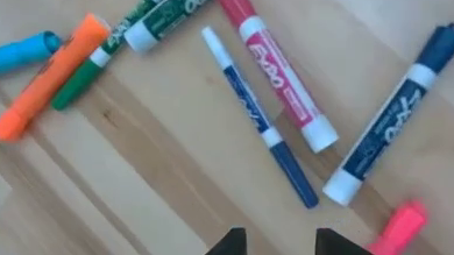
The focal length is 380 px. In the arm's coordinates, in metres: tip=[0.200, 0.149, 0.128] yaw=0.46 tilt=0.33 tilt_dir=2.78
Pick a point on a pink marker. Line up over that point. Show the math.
Pink marker: pixel (306, 115)
Going straight down, the gripper lands at: (309, 180)
Error right in the image ≈ -0.002 m
Error up in the image ≈ 0.040 m
Image right, in the arm's axes = (cos(yaw), sin(yaw)) = (cos(0.46), sin(0.46)) = (0.896, 0.444)
Image up, in the arm's axes = (-sin(yaw), cos(yaw)) = (-0.444, 0.896)
Move = error right × image right + error up × image up = -0.002 × (0.896, 0.444) + 0.040 × (-0.444, 0.896) = (-0.020, 0.035) m
New position = tip + move = (0.200, 0.149) + (-0.020, 0.035) = (0.180, 0.184) m
Distance to move = √((-0.020)² + 0.035²) = 0.040 m
Lined up already (within 0.02 m)? 0.040 ≥ 0.02, so no
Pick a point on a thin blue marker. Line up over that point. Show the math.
Thin blue marker: pixel (283, 155)
Going straight down, the gripper lands at: (309, 180)
Error right in the image ≈ -0.017 m
Error up in the image ≈ 0.015 m
Image right, in the arm's axes = (cos(yaw), sin(yaw)) = (cos(0.46), sin(0.46)) = (0.896, 0.444)
Image up, in the arm's axes = (-sin(yaw), cos(yaw)) = (-0.444, 0.896)
Move = error right × image right + error up × image up = -0.017 × (0.896, 0.444) + 0.015 × (-0.444, 0.896) = (-0.022, 0.006) m
New position = tip + move = (0.200, 0.149) + (-0.022, 0.006) = (0.178, 0.155) m
Distance to move = √((-0.022)² + 0.006²) = 0.023 m
Lined up already (within 0.02 m)? 0.023 ≥ 0.02, so no
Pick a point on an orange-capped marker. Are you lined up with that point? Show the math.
Orange-capped marker: pixel (92, 32)
Going straight down, the gripper lands at: (309, 180)
Error right in the image ≈ -0.148 m
Error up in the image ≈ 0.098 m
Image right, in the arm's axes = (cos(yaw), sin(yaw)) = (cos(0.46), sin(0.46)) = (0.896, 0.444)
Image up, in the arm's axes = (-sin(yaw), cos(yaw)) = (-0.444, 0.896)
Move = error right × image right + error up × image up = -0.148 × (0.896, 0.444) + 0.098 × (-0.444, 0.896) = (-0.176, 0.022) m
New position = tip + move = (0.200, 0.149) + (-0.176, 0.022) = (0.024, 0.171) m
Distance to move = √((-0.176)² + 0.022²) = 0.177 m
Lined up (within 0.02 m)? 0.177 ≥ 0.02, so no
